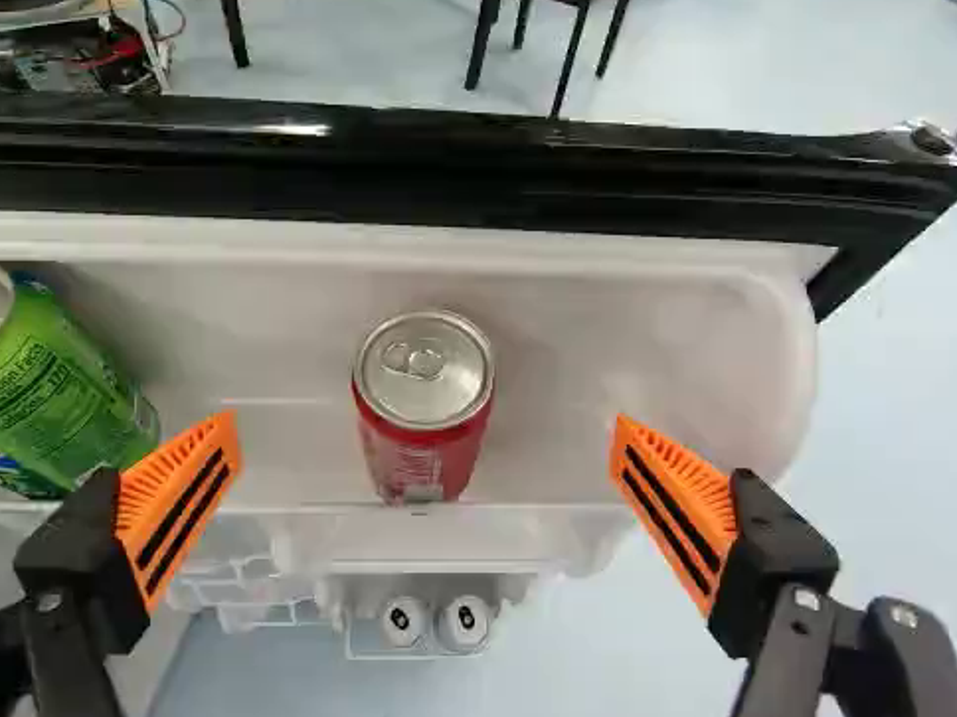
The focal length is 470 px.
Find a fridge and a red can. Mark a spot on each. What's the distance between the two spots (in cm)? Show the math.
Fridge: pixel (651, 273), depth ≈ 17.0 cm
Red can: pixel (422, 386), depth ≈ 17.4 cm
Offset across the image ≈ 9.2 cm
Depth offset = 17.4 − 17.0 = 0.4 cm
Total distance = √(offset across the image² + depth offset²) = √(9.2² + 0.4²) = 9.2 cm
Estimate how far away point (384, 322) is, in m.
0.189
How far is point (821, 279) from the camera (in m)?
0.183
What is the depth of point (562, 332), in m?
0.218
